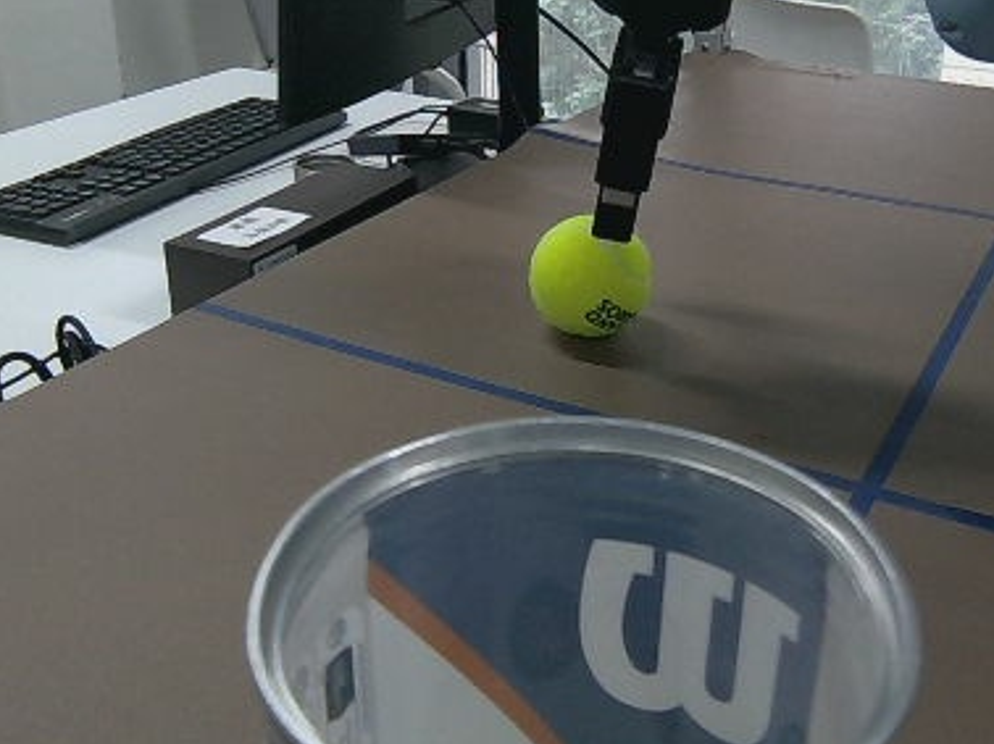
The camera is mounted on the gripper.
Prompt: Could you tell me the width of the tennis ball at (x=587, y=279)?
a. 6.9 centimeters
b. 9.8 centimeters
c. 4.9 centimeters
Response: a

